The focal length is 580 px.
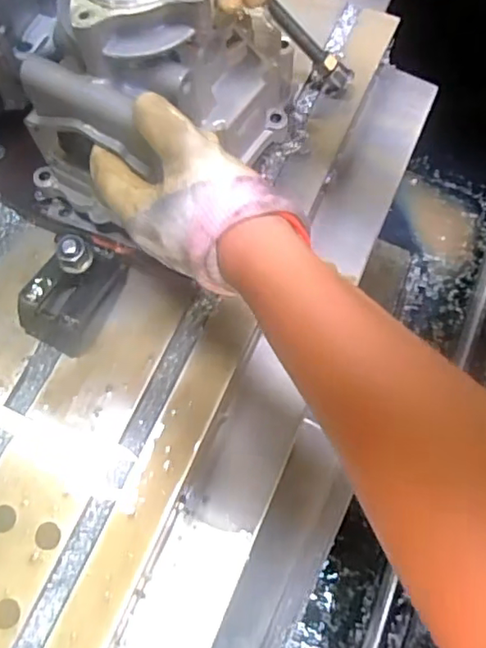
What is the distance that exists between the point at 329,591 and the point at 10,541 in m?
0.546

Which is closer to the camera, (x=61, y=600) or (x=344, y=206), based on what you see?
(x=61, y=600)

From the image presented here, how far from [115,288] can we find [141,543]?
0.221 metres

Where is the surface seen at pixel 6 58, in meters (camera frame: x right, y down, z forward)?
(-0.193, -0.218, 0.446)

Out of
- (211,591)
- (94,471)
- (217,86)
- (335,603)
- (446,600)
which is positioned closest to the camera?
(446,600)

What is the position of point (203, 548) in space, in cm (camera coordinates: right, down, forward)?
(-3.9, 21.0, 57.4)

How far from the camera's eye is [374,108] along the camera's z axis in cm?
72.4

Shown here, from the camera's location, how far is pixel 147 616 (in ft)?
1.828

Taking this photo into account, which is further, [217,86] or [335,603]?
[335,603]

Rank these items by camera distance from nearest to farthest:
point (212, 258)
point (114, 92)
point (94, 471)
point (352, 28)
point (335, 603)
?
point (212, 258), point (114, 92), point (94, 471), point (352, 28), point (335, 603)

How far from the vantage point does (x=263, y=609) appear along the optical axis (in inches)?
30.50

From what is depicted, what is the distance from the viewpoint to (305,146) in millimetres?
612

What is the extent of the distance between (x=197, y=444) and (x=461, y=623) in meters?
0.325

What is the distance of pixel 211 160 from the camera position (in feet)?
1.074

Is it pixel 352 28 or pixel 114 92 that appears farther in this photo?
pixel 352 28

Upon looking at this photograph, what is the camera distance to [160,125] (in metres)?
0.340

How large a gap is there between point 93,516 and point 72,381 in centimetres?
11.8

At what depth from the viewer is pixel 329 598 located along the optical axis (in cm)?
88.8

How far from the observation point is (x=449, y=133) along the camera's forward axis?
1147 millimetres

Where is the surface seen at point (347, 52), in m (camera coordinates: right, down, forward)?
(0.121, -0.318, 0.656)

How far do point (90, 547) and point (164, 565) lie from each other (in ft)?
0.318

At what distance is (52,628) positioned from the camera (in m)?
0.481

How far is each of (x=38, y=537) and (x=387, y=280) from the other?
0.636 metres
